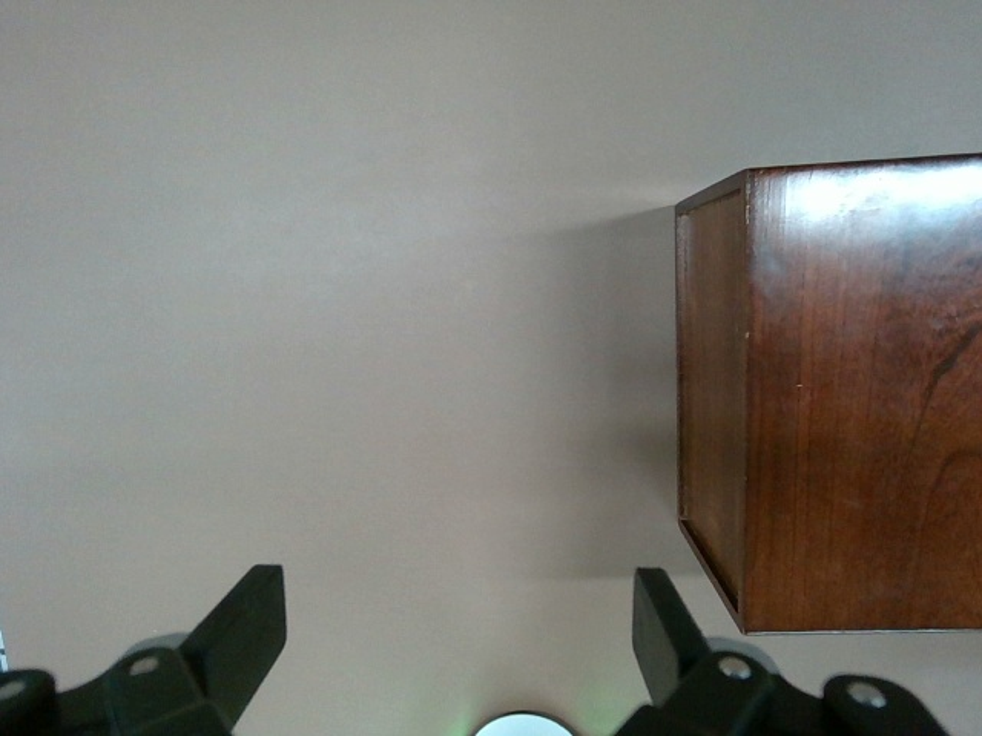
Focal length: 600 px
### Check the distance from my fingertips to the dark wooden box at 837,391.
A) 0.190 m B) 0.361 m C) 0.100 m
B

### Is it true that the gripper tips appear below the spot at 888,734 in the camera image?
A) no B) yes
A

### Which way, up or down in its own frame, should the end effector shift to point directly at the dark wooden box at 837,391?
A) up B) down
A

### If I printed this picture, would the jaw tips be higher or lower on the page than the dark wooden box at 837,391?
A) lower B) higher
A

